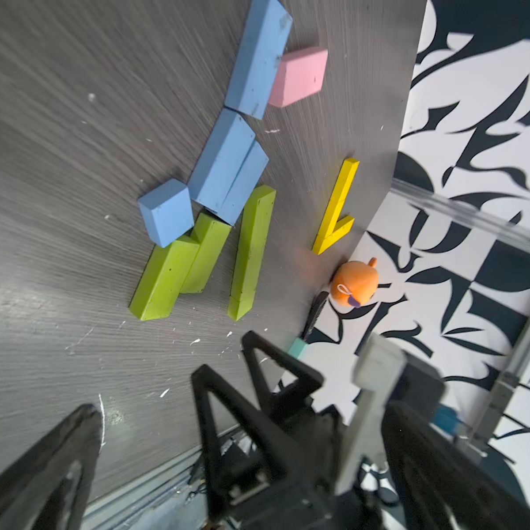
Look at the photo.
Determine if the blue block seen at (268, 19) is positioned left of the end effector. No
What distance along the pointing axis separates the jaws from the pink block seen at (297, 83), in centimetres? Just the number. 19.6
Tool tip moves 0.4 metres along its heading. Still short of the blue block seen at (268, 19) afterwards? No
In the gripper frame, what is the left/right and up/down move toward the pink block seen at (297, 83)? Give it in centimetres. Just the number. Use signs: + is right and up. [+4.8, +9.5]
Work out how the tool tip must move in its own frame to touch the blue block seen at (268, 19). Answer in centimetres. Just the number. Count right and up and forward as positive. [+1.9, +12.5, +15.1]
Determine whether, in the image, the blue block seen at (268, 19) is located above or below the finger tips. Above
